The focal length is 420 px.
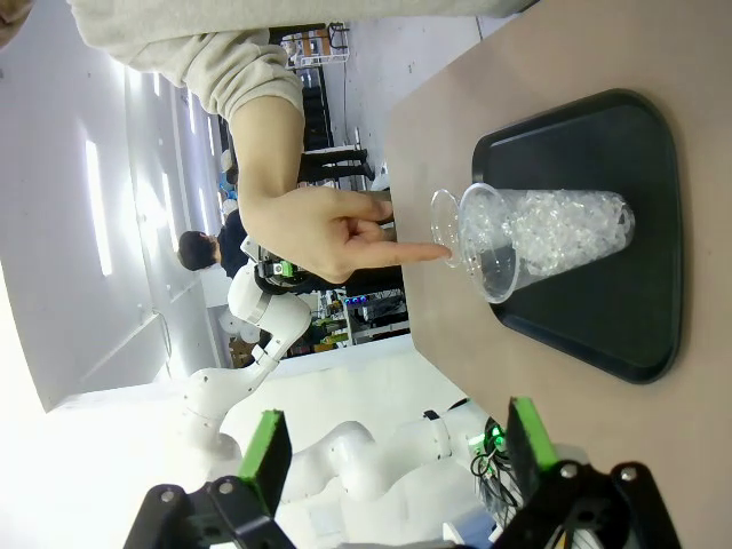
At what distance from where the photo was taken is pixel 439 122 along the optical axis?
2.547ft

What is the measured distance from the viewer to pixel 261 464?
123 millimetres

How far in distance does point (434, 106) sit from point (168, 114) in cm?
475.1

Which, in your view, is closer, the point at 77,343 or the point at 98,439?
the point at 98,439

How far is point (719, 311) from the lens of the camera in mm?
239

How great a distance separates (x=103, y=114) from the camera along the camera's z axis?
2955 mm

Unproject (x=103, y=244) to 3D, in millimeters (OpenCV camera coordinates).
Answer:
(-2051, -350, 2916)

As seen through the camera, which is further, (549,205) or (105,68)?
(105,68)

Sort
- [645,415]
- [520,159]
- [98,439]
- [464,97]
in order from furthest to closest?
1. [98,439]
2. [464,97]
3. [520,159]
4. [645,415]

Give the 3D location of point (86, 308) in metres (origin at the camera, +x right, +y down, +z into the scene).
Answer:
(-1.985, 0.149, 2.596)

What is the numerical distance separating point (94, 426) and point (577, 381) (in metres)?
1.773

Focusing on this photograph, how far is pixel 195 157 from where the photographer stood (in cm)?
512.0

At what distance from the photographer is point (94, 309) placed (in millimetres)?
2697

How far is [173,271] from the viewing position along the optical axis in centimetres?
427.3

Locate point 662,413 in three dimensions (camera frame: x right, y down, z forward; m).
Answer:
(0.300, 0.124, 0.322)

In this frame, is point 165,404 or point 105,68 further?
point 105,68

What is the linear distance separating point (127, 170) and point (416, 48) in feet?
9.123

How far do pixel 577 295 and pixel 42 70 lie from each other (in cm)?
333.1

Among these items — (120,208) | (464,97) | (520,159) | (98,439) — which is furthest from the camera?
(120,208)

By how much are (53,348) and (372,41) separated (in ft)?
12.764

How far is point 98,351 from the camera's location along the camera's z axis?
104.90 inches

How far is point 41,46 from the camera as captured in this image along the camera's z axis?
196.9 cm

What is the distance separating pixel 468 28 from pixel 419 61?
84.7cm
